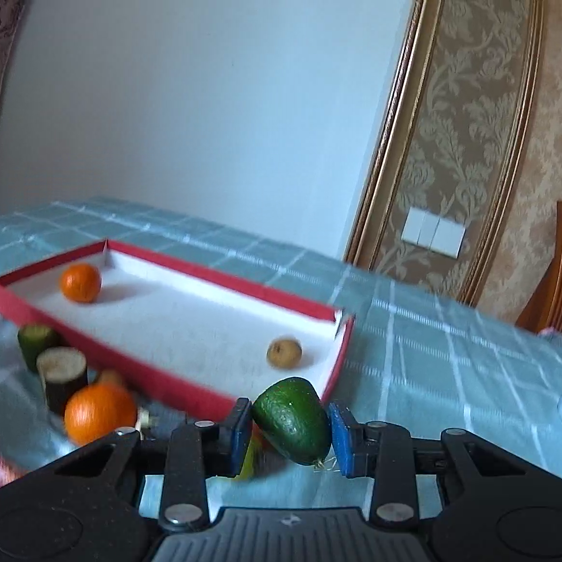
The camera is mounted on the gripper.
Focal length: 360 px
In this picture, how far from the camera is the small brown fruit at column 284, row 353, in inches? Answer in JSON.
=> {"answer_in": 12.1}
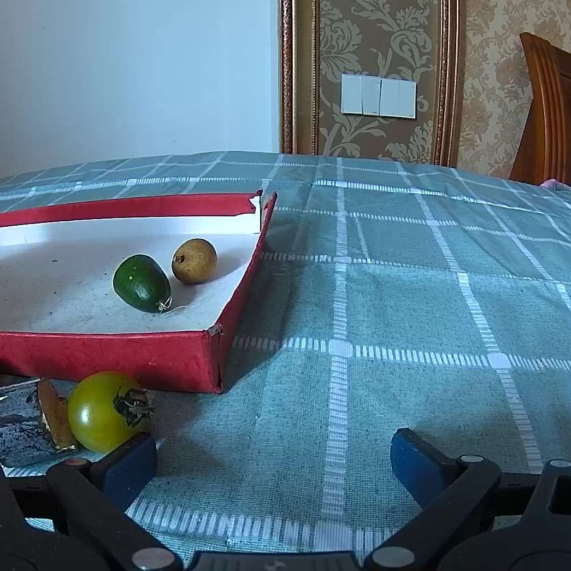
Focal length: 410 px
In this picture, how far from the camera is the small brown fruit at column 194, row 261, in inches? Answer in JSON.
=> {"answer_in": 9.9}
